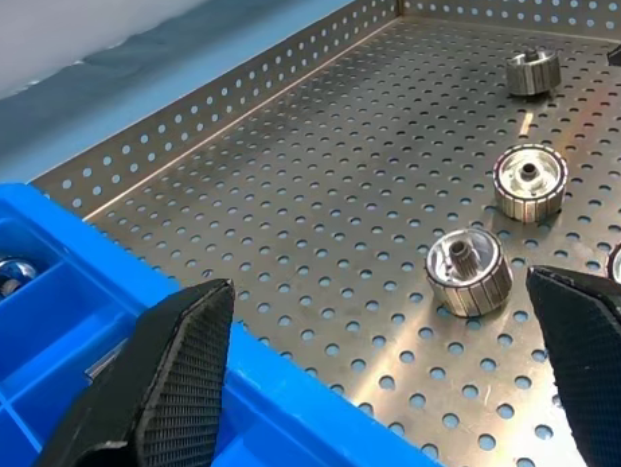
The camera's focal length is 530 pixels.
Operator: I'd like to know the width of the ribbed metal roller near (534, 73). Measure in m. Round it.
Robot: 0.04 meters
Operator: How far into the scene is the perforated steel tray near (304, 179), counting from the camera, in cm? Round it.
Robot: 36 centimeters
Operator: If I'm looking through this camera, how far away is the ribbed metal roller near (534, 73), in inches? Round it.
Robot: 15 inches
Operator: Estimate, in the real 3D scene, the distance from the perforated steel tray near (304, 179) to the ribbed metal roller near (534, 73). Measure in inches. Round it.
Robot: 7 inches
